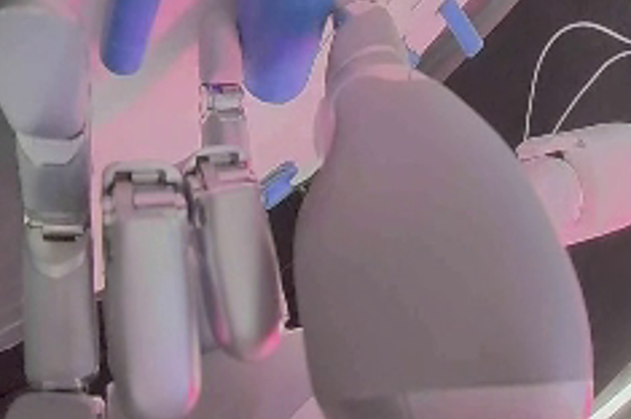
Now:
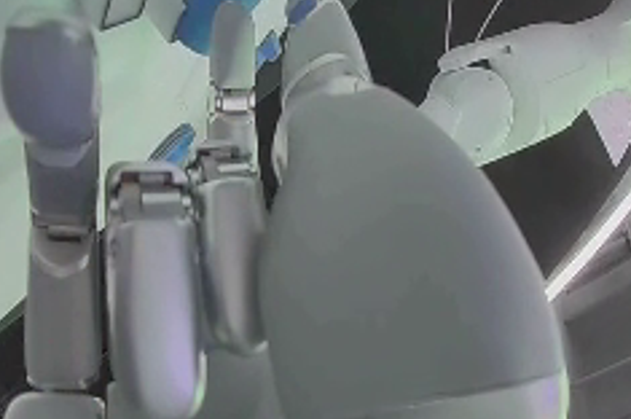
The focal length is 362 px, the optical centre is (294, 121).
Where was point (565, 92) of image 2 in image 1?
out of view
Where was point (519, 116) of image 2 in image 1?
[587, 207]
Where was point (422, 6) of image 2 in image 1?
[503, 100]
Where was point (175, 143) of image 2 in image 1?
[282, 177]
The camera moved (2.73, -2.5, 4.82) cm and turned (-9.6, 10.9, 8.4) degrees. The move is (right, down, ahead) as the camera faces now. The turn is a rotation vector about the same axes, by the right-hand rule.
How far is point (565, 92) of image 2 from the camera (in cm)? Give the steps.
Same point in image 1: out of view, so can't triangulate
Estimated depth: about 34.6 cm
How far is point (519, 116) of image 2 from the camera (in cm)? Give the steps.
Same point in image 1: (587, 207)
Lens distortion: too large to triangulate
Estimated depth: about 35.5 cm
